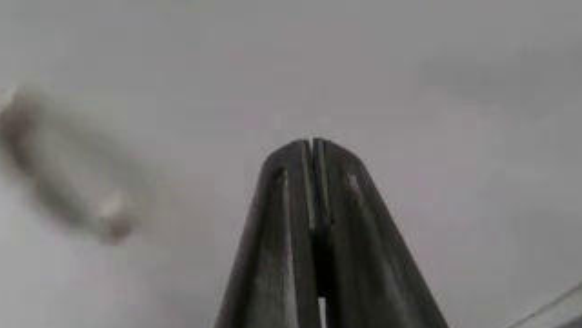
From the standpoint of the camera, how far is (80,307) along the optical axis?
93.0cm

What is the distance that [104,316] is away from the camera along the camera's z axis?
3.020 feet

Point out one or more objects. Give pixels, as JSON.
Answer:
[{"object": "handle", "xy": [60, 179]}]

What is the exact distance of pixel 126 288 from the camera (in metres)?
0.938

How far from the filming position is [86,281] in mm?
946

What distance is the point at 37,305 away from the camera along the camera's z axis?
3.071ft

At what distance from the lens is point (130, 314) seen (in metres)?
0.919

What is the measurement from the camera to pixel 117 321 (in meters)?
0.916
